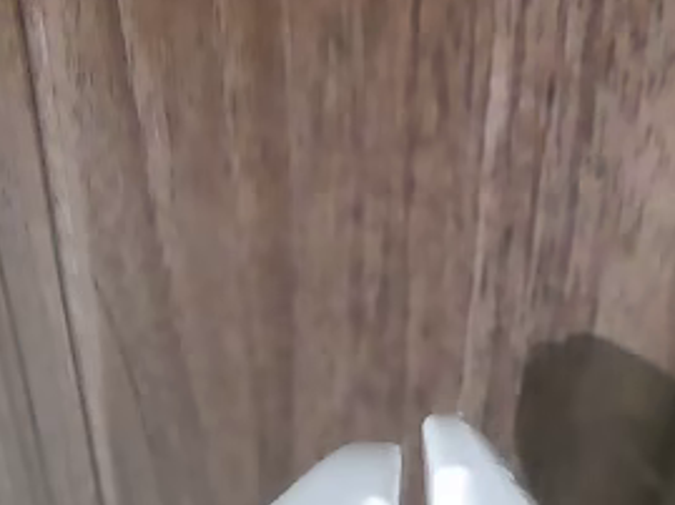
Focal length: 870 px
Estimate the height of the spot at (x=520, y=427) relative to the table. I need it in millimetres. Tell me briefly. Its height is 0 mm.
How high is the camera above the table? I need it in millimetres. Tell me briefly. The camera is at 108 mm.
